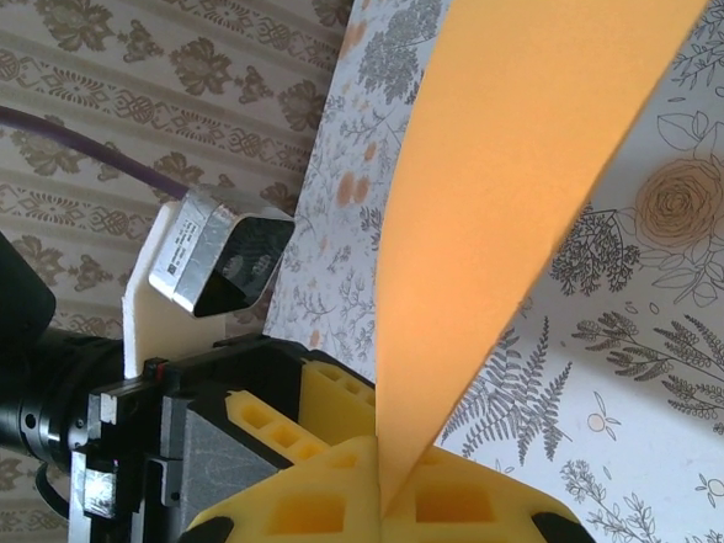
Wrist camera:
Estimate how far from the lens the spot at pixel (x=691, y=100) is.
20.6cm or so.
Estimate how far from the lens the spot at pixel (x=450, y=303) is.
6.3cm or so.
Estimate how far from the lens the paper at (x=520, y=166) is.
5.6cm or so.
Estimate how far from the lens the spot at pixel (x=510, y=509) is.
6.2cm or so.
Estimate how far from the lens the spot at pixel (x=38, y=209) is.
56.9cm or so.
